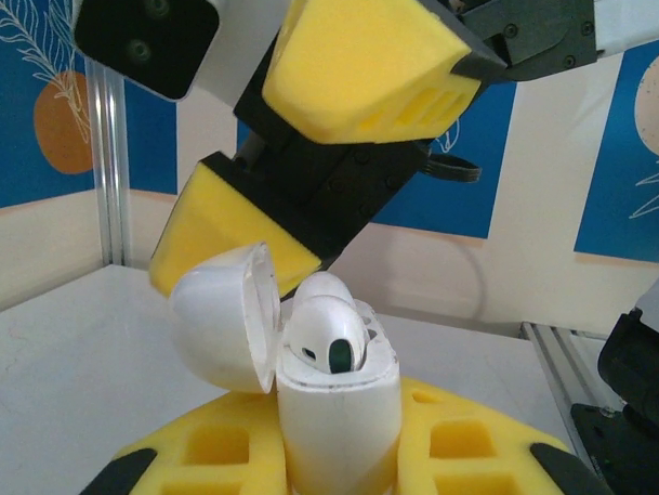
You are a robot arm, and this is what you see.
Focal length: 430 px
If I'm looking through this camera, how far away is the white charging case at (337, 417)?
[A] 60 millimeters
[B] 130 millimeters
A
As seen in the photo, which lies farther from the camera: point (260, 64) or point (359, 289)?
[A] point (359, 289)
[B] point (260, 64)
A
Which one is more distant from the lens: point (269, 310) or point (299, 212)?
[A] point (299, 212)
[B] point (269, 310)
A
